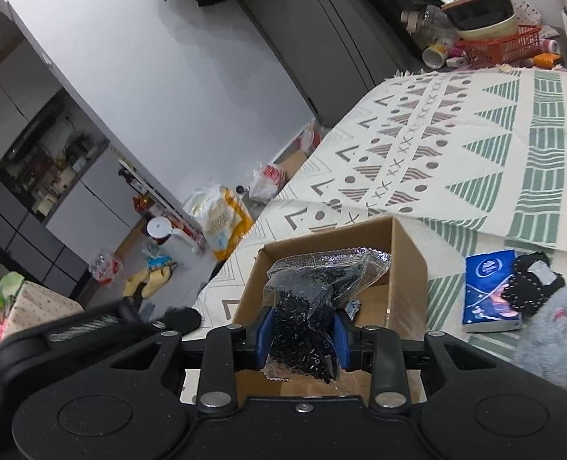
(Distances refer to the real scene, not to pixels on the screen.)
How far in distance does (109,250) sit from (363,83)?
222.7cm

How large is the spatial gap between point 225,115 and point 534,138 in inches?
52.09

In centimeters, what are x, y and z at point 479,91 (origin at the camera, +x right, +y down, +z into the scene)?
(33.8, -25.1, 39.8)

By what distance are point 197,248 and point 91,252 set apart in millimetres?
1346

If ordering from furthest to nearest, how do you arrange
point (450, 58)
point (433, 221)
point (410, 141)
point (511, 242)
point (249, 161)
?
point (249, 161) → point (450, 58) → point (410, 141) → point (433, 221) → point (511, 242)

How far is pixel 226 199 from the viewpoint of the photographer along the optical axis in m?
1.26

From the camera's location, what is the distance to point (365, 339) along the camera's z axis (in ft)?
0.31

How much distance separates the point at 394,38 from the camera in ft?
2.03

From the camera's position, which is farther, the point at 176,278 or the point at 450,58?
the point at 176,278

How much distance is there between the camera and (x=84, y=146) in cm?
208.1

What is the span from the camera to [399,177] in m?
0.40

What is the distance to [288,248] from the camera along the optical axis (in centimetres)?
30.9

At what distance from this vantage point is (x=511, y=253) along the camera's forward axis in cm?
20.9

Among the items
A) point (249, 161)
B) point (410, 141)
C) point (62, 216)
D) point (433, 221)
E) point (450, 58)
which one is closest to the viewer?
point (433, 221)

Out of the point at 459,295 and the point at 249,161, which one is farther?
the point at 249,161

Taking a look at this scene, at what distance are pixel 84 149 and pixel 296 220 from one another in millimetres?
2445

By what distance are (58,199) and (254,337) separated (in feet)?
8.38

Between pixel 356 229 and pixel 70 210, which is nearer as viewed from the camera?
pixel 356 229

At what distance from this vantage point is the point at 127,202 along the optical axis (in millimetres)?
2227

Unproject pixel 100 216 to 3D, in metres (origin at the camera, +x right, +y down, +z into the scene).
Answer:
(-1.505, -0.123, 2.108)

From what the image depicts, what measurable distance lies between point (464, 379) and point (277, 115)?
5.333ft

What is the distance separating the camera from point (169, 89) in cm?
117.5

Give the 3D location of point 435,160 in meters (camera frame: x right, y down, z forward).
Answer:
(0.212, -0.101, 0.374)
